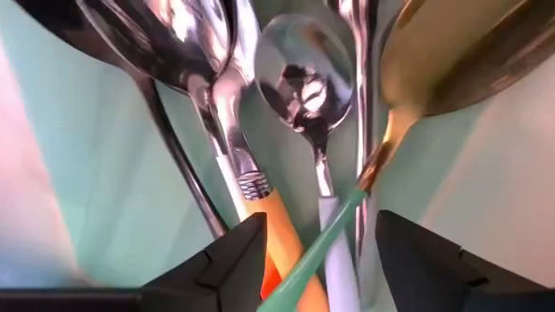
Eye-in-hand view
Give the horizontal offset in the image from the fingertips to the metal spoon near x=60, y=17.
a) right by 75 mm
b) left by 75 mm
b
